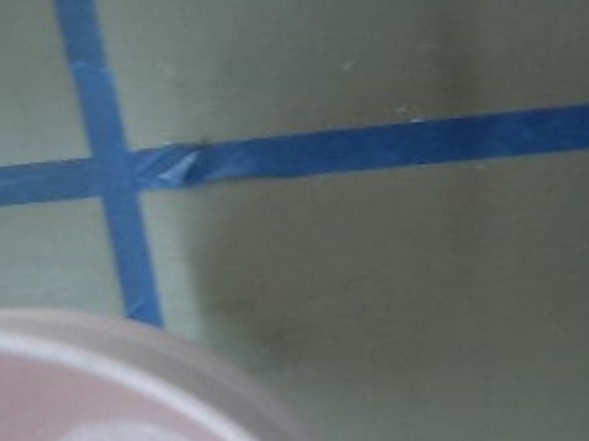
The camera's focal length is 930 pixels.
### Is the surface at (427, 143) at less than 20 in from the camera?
Yes.

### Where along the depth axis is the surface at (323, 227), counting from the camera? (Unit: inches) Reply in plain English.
Somewhere near 8.8 in.

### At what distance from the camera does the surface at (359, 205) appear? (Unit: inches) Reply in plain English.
Close to 8.7 in.

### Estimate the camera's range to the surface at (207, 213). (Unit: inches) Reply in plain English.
I'd estimate 9.0 in.

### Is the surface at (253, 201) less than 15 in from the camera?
Yes.

